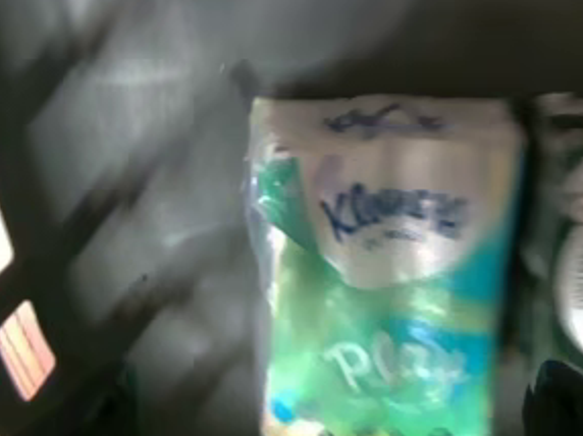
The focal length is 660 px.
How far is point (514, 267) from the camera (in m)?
0.141
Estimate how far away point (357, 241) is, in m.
0.124
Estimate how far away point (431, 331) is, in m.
0.129
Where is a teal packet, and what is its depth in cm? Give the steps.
Position in the image: (386, 172)
Opposite edges: (259, 268), (504, 277)
Apparent size = sqrt((504 - 259)^2 + (277 - 268)^2) = 245 px
True size ≈ 4.7 cm
Distance from the camera = focal length * true size / apparent size = 660 * 4.7 / 245 = 12.7 cm
